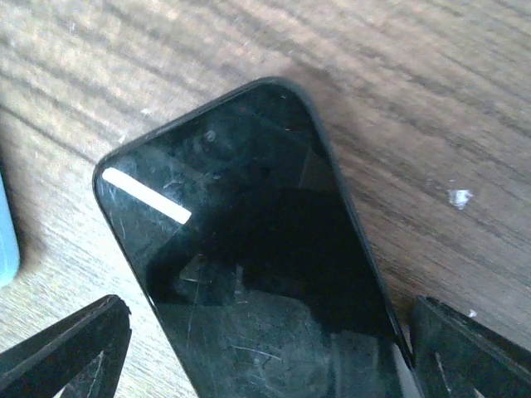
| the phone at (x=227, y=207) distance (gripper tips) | 1.4 inches |
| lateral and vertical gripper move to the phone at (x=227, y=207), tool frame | 0.5 inches to the left; 1.3 inches up |
